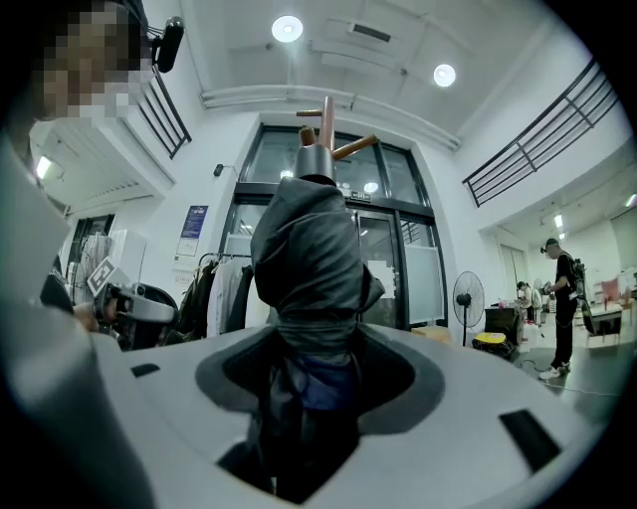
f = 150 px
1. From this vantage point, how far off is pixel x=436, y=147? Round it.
about 9 ft
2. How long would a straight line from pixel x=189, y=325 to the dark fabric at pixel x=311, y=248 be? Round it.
about 5 ft
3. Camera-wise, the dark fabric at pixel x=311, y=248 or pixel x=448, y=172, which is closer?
the dark fabric at pixel x=311, y=248
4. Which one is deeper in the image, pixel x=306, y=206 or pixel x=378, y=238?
pixel x=378, y=238
